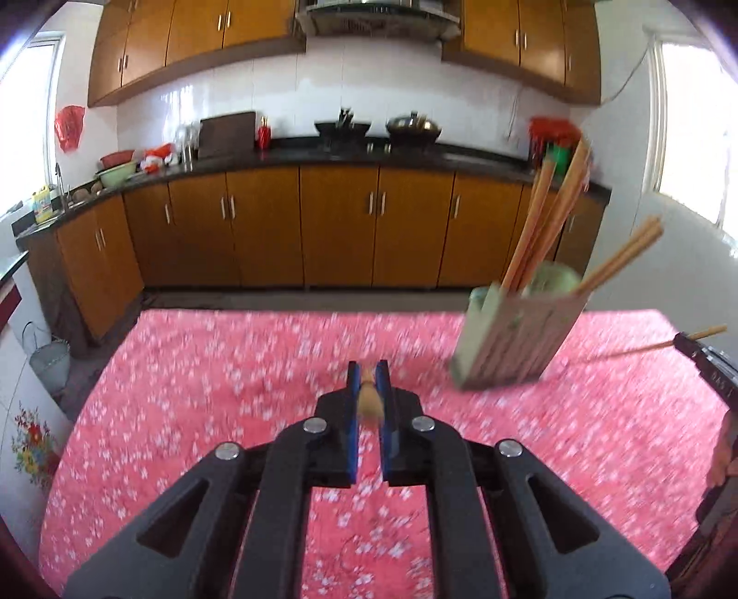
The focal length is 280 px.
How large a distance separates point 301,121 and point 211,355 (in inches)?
68.63

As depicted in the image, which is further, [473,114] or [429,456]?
[473,114]

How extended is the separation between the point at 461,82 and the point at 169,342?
2.089 metres

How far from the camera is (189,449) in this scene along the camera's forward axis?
0.706 feet

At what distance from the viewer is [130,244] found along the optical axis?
1298mm

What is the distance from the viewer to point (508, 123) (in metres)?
1.562

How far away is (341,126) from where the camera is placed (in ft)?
4.020

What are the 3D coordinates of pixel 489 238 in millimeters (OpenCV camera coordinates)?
(685, -351, 1468)

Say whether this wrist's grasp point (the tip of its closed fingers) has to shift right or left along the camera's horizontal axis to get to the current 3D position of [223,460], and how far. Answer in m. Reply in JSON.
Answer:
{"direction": "left", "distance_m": 0.037}

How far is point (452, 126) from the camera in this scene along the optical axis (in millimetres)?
1597

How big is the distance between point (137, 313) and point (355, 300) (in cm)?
141.6

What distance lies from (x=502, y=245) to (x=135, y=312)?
2.305 metres

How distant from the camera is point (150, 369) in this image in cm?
28.9

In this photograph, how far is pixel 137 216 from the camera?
1229 millimetres

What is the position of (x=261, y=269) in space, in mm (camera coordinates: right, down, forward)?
(-591, -178, 1502)

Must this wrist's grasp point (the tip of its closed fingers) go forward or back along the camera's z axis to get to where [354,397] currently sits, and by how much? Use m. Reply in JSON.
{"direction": "back", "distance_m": 0.039}

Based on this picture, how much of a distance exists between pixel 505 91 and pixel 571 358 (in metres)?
2.023

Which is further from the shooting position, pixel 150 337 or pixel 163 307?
pixel 163 307

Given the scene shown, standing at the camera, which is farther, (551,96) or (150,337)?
(551,96)

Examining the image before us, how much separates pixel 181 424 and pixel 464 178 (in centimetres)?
145.8

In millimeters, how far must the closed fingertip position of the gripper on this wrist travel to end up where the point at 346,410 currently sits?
47

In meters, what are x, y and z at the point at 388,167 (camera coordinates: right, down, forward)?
(0.099, -0.633, 1.242)

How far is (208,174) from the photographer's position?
1.170 meters

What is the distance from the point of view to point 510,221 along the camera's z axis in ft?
4.630

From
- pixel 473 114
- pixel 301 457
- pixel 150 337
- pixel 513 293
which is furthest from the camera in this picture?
pixel 473 114

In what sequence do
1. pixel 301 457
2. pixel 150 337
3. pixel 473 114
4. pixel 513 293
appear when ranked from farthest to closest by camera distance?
pixel 473 114
pixel 150 337
pixel 513 293
pixel 301 457

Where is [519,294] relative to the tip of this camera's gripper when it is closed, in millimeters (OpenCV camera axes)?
(135, -41, 96)
